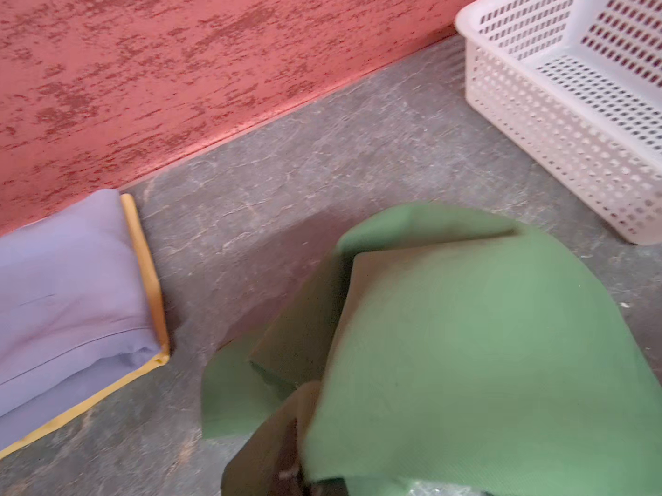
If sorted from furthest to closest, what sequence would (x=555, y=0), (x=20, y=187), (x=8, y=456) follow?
(x=555, y=0)
(x=20, y=187)
(x=8, y=456)

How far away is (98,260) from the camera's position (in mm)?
317

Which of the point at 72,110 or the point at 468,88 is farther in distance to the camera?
the point at 468,88

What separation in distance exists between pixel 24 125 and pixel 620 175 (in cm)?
64.3

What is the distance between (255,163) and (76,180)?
26.0cm

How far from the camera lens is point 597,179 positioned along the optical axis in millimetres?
355

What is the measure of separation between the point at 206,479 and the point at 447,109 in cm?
52.2

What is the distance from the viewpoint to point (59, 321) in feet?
0.915

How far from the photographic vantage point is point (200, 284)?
1.194 ft

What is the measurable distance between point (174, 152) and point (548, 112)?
0.485 metres

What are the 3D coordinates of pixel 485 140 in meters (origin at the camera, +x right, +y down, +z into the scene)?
(0.206, -0.135, 0.450)

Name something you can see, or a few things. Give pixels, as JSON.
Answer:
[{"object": "yellow skirt", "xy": [146, 266]}]

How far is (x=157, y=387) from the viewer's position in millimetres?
310

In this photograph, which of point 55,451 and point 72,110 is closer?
point 55,451

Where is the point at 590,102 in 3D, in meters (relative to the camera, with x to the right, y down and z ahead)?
(0.348, -0.183, 0.463)

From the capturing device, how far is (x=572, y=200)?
398mm

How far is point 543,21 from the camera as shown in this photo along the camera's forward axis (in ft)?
1.558

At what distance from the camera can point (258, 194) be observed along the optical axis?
1.395 feet
